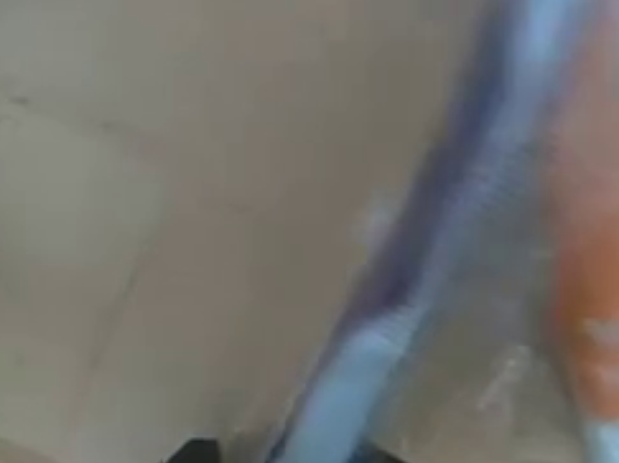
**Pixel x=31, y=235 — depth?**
9.6 centimetres

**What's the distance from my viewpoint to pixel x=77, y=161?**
9.5 centimetres

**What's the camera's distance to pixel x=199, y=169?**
9.5 centimetres

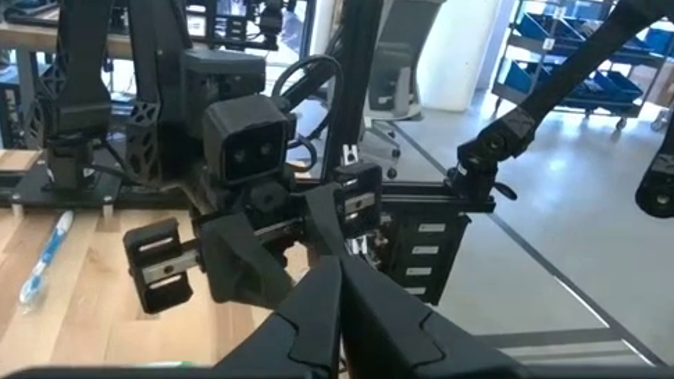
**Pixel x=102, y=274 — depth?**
46.3 centimetres

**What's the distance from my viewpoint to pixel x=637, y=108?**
479.2 centimetres

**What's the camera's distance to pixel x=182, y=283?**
29.3 centimetres

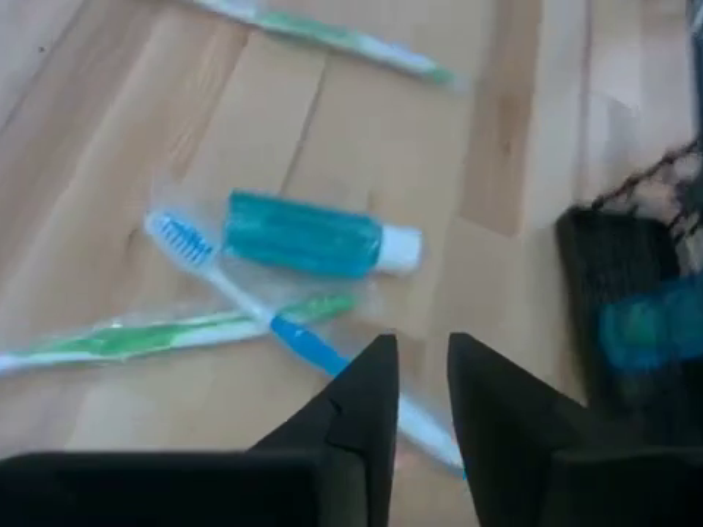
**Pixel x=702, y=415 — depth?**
23.6 centimetres

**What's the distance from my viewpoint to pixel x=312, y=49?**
27.5 centimetres

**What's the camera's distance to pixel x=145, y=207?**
22.2 centimetres

